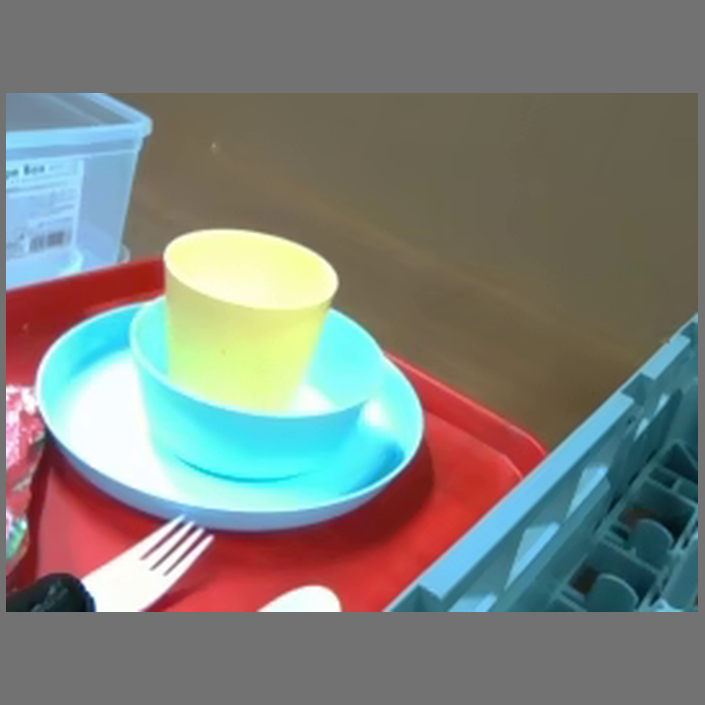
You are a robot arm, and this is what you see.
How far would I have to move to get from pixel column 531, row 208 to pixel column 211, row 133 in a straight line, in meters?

0.340

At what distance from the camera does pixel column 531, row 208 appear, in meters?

0.640

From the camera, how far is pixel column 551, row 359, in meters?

0.585

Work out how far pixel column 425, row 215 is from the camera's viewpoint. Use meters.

0.702

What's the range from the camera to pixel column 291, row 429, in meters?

0.380

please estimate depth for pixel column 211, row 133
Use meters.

0.822

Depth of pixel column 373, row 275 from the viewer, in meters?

0.650

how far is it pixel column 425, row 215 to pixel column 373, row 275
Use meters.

0.088

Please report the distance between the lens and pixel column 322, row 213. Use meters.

0.741

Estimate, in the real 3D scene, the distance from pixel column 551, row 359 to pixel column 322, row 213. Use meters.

0.262

